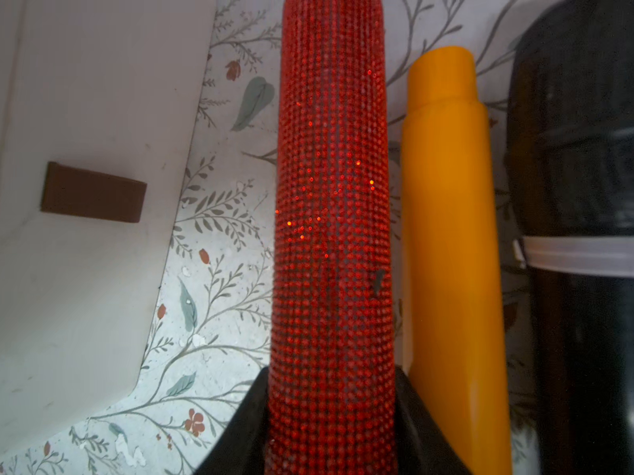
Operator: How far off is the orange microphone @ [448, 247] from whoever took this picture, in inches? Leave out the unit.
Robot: 3.4
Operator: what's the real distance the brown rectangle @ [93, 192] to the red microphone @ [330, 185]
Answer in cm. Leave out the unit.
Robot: 12.4
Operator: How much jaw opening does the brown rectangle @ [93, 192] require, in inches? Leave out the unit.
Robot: 0.8
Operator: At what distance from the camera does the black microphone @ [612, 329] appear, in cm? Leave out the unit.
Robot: 6.9
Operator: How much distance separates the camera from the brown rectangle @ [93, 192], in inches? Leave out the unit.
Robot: 5.0
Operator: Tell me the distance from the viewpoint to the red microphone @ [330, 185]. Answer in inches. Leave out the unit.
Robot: 2.9
